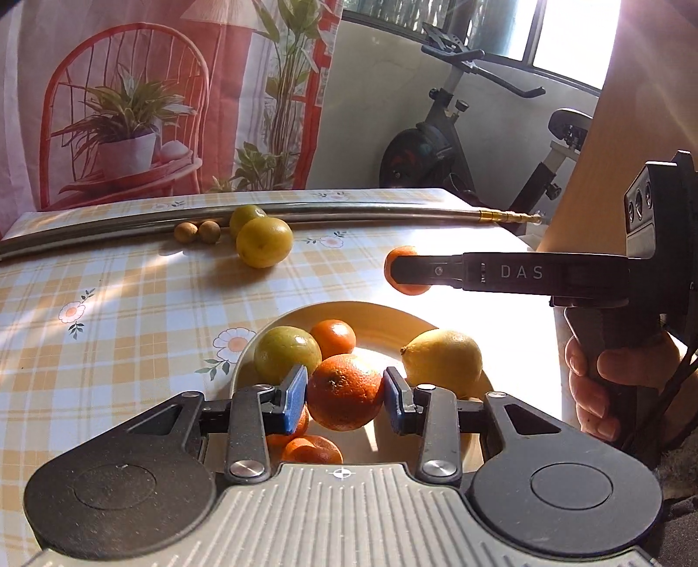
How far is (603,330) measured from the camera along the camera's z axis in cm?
13.9

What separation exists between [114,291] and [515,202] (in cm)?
107.7

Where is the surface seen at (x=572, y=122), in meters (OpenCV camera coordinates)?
(0.601, -0.450, 0.605)

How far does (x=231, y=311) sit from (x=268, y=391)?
194 mm

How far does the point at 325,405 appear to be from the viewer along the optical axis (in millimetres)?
132

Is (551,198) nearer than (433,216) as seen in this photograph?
No

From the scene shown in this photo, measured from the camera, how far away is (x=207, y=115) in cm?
66.1

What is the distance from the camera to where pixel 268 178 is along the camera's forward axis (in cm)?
97.9

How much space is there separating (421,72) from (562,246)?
1.323 metres

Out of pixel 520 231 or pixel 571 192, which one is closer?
pixel 571 192

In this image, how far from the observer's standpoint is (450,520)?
4.3cm

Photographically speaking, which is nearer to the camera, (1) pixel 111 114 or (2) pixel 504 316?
(2) pixel 504 316

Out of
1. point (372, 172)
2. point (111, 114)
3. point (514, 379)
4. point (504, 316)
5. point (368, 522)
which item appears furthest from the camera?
point (372, 172)

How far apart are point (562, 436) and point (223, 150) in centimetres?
91.1

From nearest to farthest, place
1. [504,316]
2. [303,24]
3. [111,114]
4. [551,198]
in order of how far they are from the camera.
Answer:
[504,316] < [111,114] < [303,24] < [551,198]

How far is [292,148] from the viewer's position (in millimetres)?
995

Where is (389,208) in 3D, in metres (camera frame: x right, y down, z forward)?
(0.072, -0.134, 0.490)

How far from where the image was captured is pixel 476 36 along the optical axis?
1.277 metres

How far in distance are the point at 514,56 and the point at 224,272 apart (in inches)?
67.51

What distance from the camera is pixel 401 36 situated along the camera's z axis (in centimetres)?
120.8

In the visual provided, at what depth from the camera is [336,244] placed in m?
0.420

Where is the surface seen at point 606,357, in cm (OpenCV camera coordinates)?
(14.6, 3.5, 13.4)

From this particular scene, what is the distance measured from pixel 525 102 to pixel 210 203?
1.299 metres
